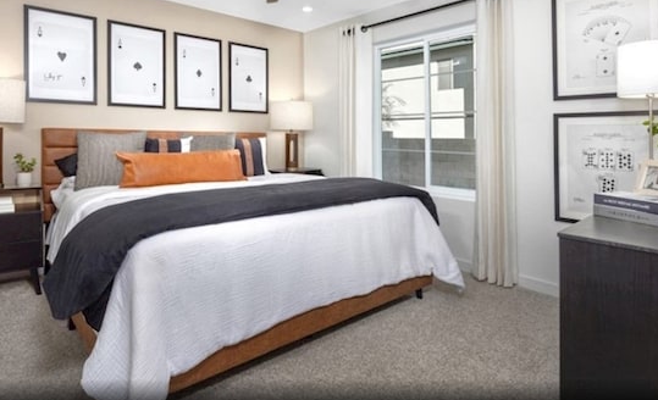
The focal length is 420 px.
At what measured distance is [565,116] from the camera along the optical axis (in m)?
3.02

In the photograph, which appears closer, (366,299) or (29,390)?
(29,390)

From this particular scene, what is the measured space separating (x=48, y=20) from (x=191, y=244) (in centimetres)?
283

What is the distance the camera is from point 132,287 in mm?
1556

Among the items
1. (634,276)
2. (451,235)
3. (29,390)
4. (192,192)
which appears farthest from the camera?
(451,235)

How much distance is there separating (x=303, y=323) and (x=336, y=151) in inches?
112

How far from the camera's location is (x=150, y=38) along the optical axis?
151 inches

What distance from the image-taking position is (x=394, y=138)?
446 cm

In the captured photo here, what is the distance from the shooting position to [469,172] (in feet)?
12.7

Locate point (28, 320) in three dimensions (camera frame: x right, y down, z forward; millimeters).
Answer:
(-1839, 735, 2533)

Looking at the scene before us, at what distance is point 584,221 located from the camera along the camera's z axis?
156 cm

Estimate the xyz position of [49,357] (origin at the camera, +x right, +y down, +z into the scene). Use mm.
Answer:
(-1410, 796, 2096)

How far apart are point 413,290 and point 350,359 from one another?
893 millimetres

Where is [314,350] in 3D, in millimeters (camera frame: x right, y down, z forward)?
(-78, 784, 2219)

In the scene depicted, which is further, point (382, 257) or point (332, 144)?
point (332, 144)

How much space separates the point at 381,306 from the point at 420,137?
2.01 m

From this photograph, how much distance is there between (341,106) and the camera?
4565mm

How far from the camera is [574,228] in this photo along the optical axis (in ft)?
4.67

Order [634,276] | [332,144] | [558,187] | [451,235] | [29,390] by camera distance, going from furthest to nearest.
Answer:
[332,144], [451,235], [558,187], [29,390], [634,276]

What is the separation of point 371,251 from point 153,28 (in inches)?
118

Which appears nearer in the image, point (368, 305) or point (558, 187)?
point (368, 305)

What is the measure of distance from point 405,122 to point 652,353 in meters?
3.37

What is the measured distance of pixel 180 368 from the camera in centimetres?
164
